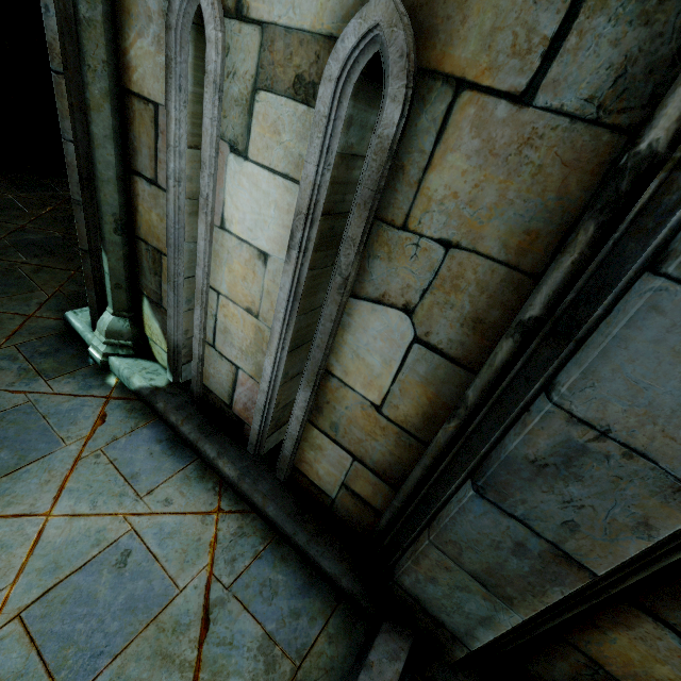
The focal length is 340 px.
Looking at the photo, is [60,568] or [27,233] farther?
[27,233]

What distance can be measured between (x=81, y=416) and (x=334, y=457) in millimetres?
1953

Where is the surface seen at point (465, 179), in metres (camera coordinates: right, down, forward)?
(0.43, -0.55, 1.17)

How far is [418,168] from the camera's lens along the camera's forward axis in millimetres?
1242

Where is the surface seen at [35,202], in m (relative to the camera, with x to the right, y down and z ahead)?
(-4.45, -2.01, 4.97)

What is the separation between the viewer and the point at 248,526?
2.25 metres

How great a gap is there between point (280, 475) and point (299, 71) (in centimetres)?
228

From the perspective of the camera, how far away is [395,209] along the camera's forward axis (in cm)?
134

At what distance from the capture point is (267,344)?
206 cm

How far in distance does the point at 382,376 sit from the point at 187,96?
174cm

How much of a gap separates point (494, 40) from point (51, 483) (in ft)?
10.1

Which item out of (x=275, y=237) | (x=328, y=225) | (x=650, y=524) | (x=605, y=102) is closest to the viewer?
(x=605, y=102)

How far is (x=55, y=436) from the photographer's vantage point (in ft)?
7.75

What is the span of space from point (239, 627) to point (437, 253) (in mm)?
2149

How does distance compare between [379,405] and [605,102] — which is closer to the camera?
[605,102]

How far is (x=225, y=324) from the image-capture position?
2.23 meters

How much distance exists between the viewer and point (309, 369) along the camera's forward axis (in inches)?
73.3

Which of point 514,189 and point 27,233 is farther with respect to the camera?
point 27,233

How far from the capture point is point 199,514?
87.4 inches

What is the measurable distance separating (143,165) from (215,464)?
2032 millimetres

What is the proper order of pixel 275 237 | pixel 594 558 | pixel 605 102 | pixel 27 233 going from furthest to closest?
pixel 27 233 > pixel 275 237 > pixel 594 558 > pixel 605 102

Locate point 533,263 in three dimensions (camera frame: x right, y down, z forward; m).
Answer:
(0.65, -0.26, 1.14)

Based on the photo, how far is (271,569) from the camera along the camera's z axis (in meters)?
2.08
